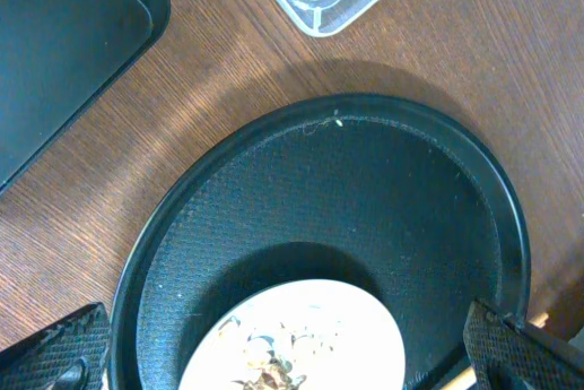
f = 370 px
### The distance from the gripper fingertips to the shallow black rectangular tray at 33,48 is what, in mm?
219 millimetres.

